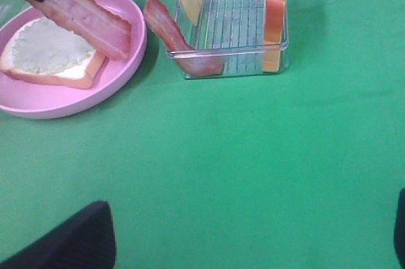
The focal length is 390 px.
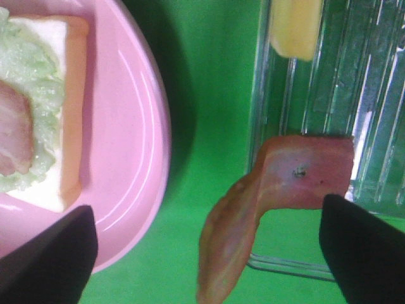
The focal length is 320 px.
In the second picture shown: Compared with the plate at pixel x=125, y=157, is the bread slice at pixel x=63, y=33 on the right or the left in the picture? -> left
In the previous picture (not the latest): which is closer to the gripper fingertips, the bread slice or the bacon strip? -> bacon strip
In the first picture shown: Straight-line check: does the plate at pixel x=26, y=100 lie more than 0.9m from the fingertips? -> No.
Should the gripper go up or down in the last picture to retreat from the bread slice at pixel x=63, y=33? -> down
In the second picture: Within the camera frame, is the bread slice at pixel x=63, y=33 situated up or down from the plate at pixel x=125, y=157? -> up
